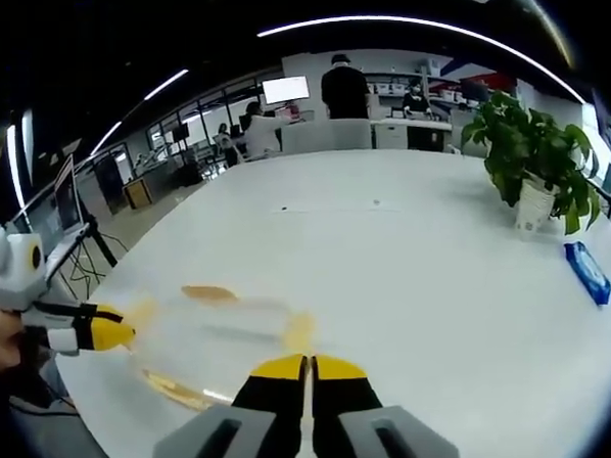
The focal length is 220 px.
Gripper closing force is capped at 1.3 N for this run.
How far into the scene is pixel (134, 214), counting from the camera in metres? A rough figure will do. Digits only.
Answer:
3.34
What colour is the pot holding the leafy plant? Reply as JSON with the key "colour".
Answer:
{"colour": "white"}
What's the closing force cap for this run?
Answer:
1.3 N
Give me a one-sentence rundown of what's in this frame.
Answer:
A wide-angle view of a white table in an office, with yellow-tipped grippers near a see-through item with tan edges, a potted plant and a blue packet on the right, and people in the background.
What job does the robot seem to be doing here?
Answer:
It seems to be handling a see-through item on the table with two grippers.
Checking: how far is the container near (232, 316) from pixel (411, 187) in metres? A rough figure will do. Digits only.
Answer:
0.51
